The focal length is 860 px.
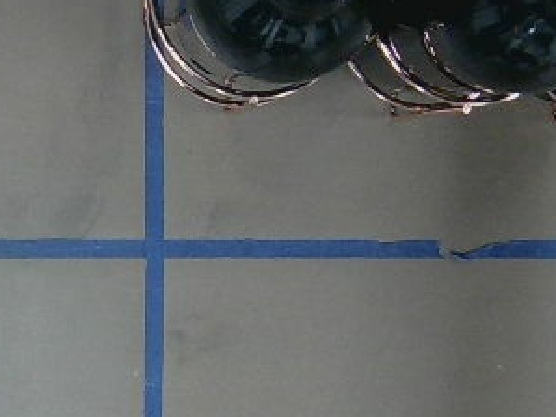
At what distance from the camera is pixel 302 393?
47.2 cm

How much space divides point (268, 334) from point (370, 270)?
6.5cm

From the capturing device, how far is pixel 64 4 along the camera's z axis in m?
0.442

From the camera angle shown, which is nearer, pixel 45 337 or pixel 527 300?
pixel 45 337

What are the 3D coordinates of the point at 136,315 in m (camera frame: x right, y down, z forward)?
(-0.076, 0.057, 0.456)

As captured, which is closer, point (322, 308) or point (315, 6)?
point (315, 6)

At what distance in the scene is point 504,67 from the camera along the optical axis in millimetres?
314

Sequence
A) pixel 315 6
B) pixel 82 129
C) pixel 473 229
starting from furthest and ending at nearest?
pixel 473 229, pixel 82 129, pixel 315 6

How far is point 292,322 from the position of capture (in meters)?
0.469

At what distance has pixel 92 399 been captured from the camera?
0.455m

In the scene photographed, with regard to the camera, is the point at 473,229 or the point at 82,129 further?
the point at 473,229

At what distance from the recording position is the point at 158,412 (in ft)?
1.511

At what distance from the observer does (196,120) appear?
1.494 feet

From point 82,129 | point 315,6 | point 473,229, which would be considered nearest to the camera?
point 315,6

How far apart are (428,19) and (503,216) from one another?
0.608ft

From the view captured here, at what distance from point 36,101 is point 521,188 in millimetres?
262

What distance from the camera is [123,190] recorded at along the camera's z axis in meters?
0.452

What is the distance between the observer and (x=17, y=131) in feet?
1.450

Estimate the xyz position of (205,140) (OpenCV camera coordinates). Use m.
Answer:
(-0.038, -0.036, 0.457)

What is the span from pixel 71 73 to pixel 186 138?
69mm

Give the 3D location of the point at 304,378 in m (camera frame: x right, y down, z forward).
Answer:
(0.014, 0.093, 0.471)

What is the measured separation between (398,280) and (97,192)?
16.9 cm

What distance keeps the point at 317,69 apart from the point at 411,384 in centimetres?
23.3
